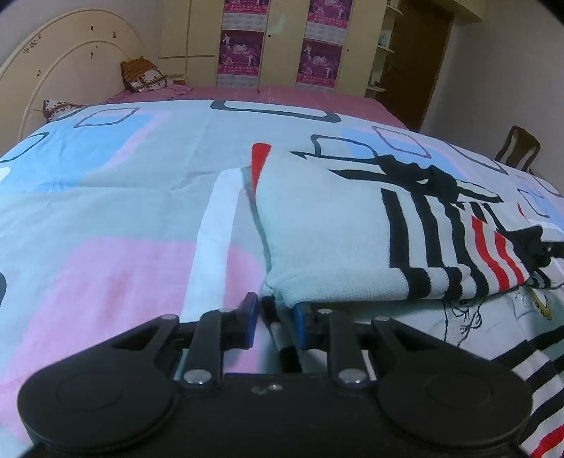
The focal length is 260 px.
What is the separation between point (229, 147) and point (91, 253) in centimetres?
20.6

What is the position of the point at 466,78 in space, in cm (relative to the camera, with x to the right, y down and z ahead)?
(219.2, -182.7, 199.7)

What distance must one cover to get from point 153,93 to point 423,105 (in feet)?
9.881

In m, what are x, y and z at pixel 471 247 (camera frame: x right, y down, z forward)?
(0.187, 0.011, 0.200)

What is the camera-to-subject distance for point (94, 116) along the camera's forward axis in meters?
0.365

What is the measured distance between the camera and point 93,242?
0.160 meters

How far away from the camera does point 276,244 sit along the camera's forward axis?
17.6cm

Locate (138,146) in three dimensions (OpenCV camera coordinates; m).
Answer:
(-0.170, -0.111, 0.280)

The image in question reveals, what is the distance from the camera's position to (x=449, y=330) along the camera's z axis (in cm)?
14.6

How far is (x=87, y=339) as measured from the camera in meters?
0.110

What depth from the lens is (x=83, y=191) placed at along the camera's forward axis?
7.81 inches

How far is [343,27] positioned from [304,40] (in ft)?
1.313

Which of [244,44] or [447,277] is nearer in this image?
[447,277]

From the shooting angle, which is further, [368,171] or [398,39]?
[398,39]

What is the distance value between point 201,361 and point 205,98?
162.9 centimetres

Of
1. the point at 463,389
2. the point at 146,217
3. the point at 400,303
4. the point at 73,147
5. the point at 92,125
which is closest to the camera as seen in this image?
the point at 463,389

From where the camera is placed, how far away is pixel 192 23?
1.611 metres

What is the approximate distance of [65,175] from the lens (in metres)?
0.214

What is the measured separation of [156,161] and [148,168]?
0.65 inches

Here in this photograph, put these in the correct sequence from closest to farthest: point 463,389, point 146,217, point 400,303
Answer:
point 463,389
point 400,303
point 146,217

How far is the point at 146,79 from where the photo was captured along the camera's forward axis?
1325mm

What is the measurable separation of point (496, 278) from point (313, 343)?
200mm
